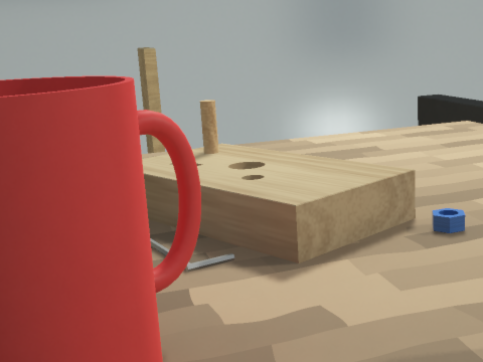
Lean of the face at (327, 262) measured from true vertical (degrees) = 90
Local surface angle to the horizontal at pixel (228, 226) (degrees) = 90
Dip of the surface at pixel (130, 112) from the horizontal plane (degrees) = 90
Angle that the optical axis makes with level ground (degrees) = 13
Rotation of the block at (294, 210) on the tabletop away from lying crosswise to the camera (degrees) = 50
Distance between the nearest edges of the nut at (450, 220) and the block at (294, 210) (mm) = 19
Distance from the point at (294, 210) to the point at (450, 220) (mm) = 104
